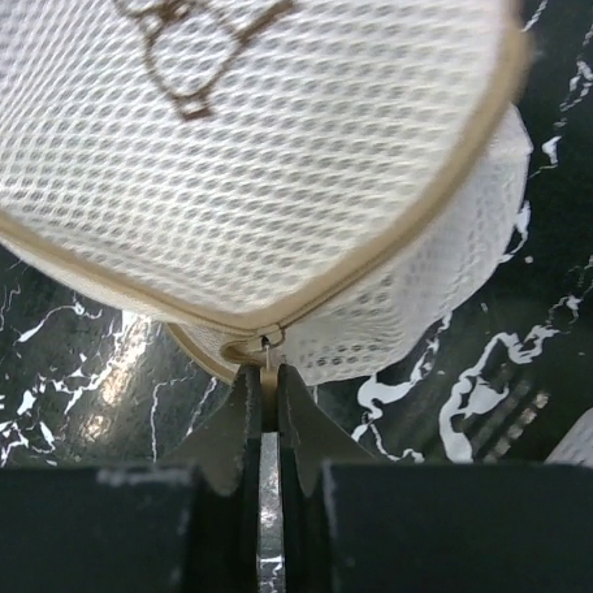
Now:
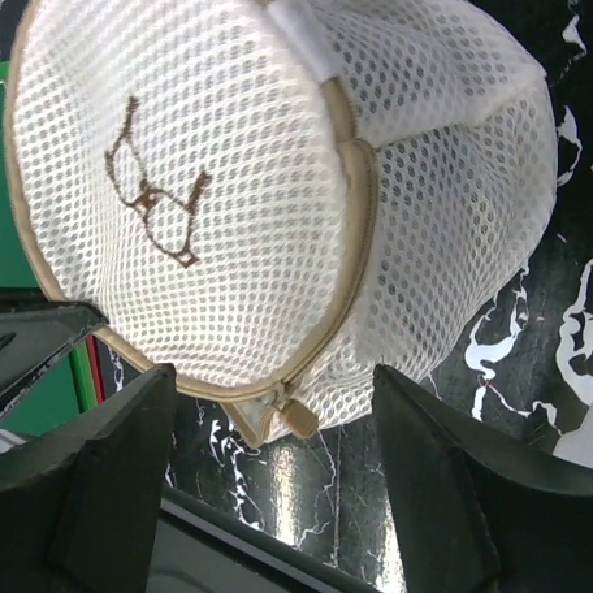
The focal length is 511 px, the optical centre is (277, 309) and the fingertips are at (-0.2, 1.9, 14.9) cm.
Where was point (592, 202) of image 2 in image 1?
[517, 286]
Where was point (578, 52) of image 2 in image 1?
[548, 164]
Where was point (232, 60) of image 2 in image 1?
out of view
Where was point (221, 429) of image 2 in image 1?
[3, 409]
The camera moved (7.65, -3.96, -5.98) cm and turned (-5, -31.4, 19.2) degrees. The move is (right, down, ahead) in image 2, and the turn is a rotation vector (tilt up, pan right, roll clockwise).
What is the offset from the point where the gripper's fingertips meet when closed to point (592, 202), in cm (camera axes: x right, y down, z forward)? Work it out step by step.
Same point in image 1: (517, 286)
Lens distortion: small
Corrected for the turn = (517, 286) rotated by (5, 31.4, -19.2) degrees = (1001, 15)
Shift in x = 1001 − 592 = 409 px
Pixels from centre = 1001 − 277 = 724 px
Depth = (focal length × move right − pixels from centre × move ahead) / shift = (511 × 7.65 − 724 × (-5.98)) / 409 = (3909.15 − (-4329.52)) / 409 = 8238.67 / 409 = 20.1 cm
Right of the camera ≈ 12.6 cm
Down from the camera ≈ -4.3 cm
From the fingertips = (right, down, depth) − fingertips = (12.6, -4.3, 20.1) − (-0.2, 1.9, 14.9) = (12.8, -6.2, 5.2) cm
Is that point where the fingertips would close? no
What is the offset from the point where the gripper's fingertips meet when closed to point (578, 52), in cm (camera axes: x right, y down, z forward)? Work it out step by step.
Same point in image 1: (548, 164)
Lens distortion: small
Corrected for the turn = (548, 164) rotated by (5, 31.4, -19.2) degrees = (1011, -216)
Shift in x = 1011 − 578 = 433 px
Pixels from centre = 1011 − 277 = 734 px
Depth = (focal length × move right − pixels from centre × move ahead) / shift = (511 × 7.65 − 734 × (-5.98)) / 433 = (3909.15 − (-4389.32)) / 433 = 8298.47 / 433 = 19.2 cm
Right of the camera ≈ 11.5 cm
Down from the camera ≈ -9.8 cm
From the fingertips = (right, down, depth) − fingertips = (11.5, -9.8, 19.2) − (-0.2, 1.9, 14.9) = (11.7, -11.7, 4.3) cm
Is that point where the fingertips would close? no
